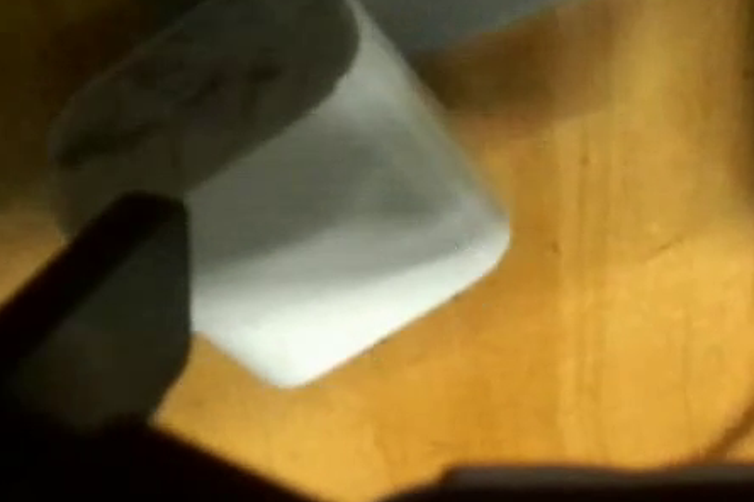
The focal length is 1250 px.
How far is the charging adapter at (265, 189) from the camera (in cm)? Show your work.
Real span ≈ 4.8 cm
Edge pixels: (156, 34), (375, 343)
Span in pixels = √((375 − 156)² + (343 − 34)²) = 379 px
Distance = focal length × real span ÷ span in pixels = 1250 × 4.8 ÷ 379 = 15.8 cm
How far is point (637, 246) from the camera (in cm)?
21.8
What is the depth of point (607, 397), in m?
0.245
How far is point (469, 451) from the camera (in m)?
0.241
